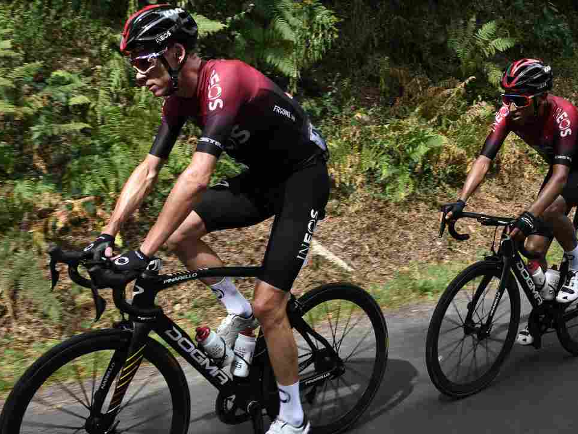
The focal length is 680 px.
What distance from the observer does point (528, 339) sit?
539cm

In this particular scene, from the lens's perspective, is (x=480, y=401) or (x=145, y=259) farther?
(x=480, y=401)

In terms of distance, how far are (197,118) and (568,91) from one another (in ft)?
40.1

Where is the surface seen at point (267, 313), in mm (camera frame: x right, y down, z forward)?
(-115, 518, 3684)

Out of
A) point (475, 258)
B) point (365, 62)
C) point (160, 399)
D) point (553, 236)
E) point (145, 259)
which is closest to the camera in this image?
point (145, 259)

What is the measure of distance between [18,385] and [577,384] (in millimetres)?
3816

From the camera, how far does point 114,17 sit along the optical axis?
1035 cm

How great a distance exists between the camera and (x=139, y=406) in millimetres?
3855

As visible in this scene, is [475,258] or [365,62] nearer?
[475,258]

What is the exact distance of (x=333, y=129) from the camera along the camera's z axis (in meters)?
10.6

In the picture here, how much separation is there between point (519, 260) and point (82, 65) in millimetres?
6812

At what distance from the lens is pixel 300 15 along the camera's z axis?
9.92 metres

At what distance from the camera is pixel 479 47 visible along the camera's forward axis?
12.3 metres

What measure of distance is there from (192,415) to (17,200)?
12.2 ft

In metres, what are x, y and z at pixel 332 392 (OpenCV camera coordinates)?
(0.28, 1.12, 4.35)

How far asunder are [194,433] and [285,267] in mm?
1267

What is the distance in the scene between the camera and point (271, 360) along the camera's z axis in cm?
379

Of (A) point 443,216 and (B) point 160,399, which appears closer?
(B) point 160,399

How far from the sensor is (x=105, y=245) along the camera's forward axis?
3.12 m

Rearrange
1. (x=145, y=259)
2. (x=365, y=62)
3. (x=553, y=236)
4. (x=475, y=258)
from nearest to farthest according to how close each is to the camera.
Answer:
(x=145, y=259) → (x=553, y=236) → (x=475, y=258) → (x=365, y=62)

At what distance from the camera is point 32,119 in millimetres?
7879

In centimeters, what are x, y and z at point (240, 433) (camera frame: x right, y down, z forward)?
(-29, 131, 414)

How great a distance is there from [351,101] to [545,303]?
6554mm
